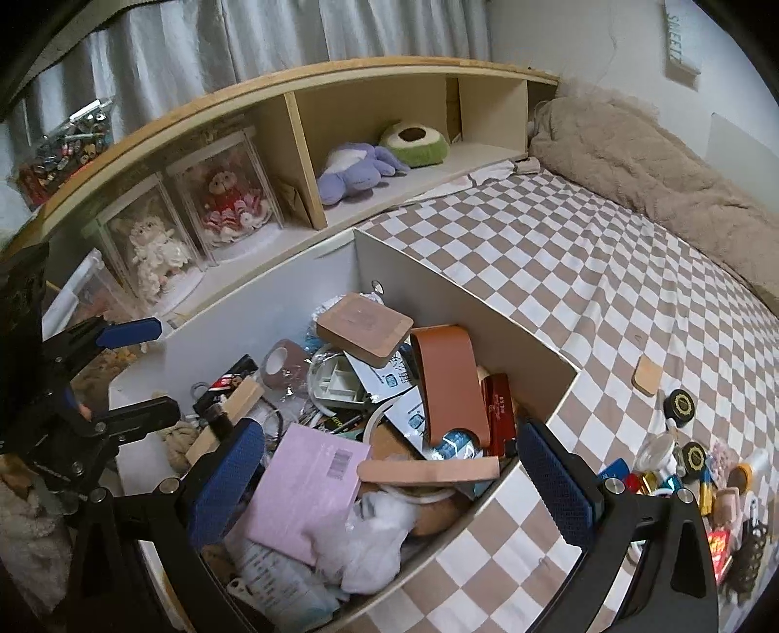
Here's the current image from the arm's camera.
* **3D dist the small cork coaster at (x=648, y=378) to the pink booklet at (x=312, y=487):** 39.8 cm
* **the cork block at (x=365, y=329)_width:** 7.6 cm
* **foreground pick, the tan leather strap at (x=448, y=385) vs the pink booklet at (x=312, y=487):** The pink booklet
